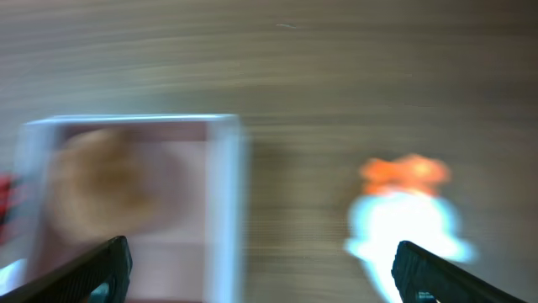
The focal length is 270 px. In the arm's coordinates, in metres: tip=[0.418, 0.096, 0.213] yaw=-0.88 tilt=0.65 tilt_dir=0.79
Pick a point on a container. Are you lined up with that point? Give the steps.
Container: pixel (191, 146)
Going straight down, the gripper lands at: (281, 222)
Error right in the picture ≈ -0.112 m
Error up in the picture ≈ 0.092 m
Picture right, in the arm's axes = (cos(yaw), sin(yaw)) = (cos(-0.88), sin(-0.88)) = (0.637, -0.771)
Picture up, in the arm's axes = (-sin(yaw), cos(yaw)) = (0.771, 0.637)
Move = error right × picture right + error up × picture up = -0.112 × (0.637, -0.771) + 0.092 × (0.771, 0.637) = (0.000, 0.145) m
New position = tip + move = (0.418, 0.096) + (0.000, 0.145) = (0.418, 0.241) m
Distance to move = √(0.000² + 0.145²) = 0.145 m
Lined up (within 0.02 m)? 0.145 ≥ 0.02, so no
